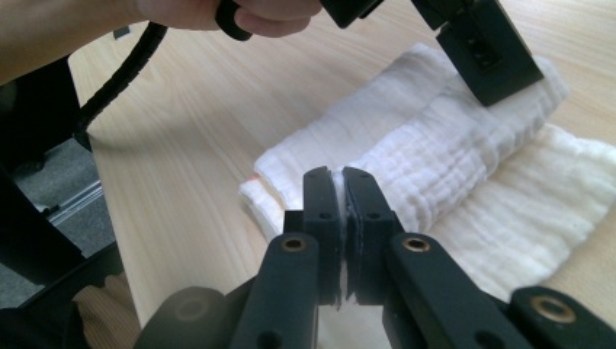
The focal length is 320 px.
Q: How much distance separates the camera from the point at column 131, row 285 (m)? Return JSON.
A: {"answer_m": 0.174}
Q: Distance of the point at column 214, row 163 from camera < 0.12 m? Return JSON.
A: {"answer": false}
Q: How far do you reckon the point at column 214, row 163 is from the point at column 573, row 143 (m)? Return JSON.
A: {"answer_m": 0.193}
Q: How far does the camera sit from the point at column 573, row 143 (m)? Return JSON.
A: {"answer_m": 0.123}
